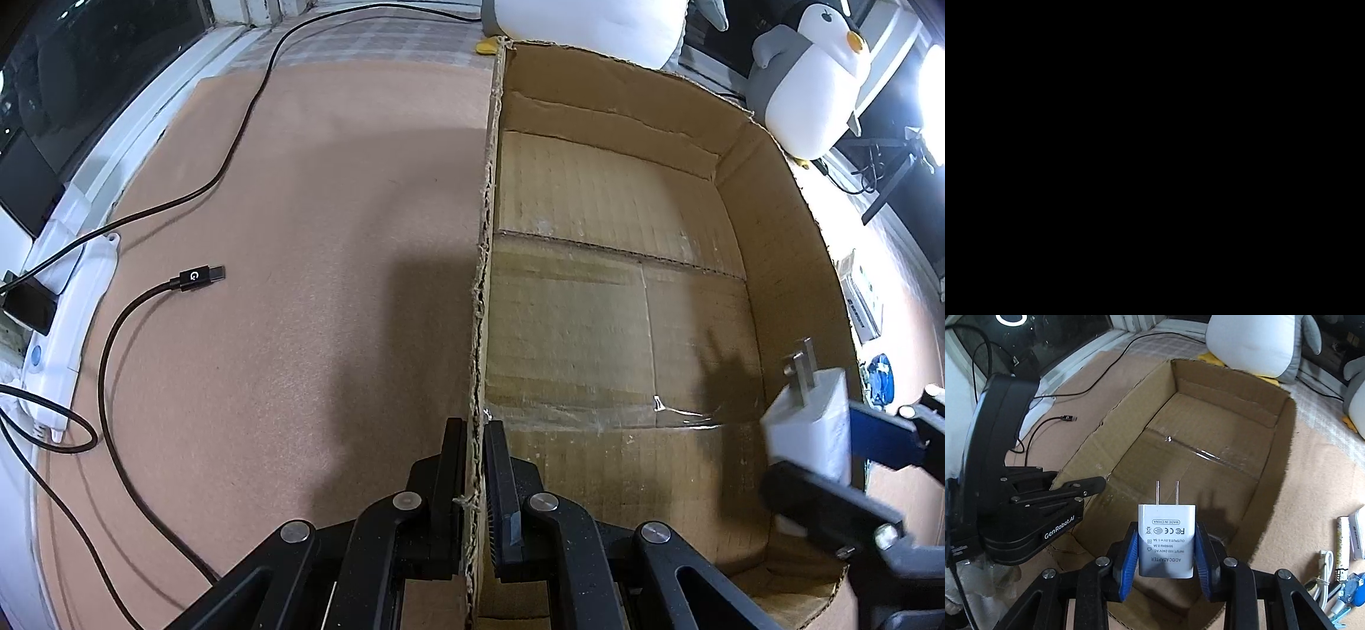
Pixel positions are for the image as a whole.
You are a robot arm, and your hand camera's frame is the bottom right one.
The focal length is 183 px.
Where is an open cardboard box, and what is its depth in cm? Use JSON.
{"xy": [1277, 464], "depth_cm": 14.8}
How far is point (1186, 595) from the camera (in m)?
0.15
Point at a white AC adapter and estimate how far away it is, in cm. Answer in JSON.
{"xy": [1166, 538], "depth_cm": 10.8}
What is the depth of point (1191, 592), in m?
0.15
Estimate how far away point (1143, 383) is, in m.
0.19
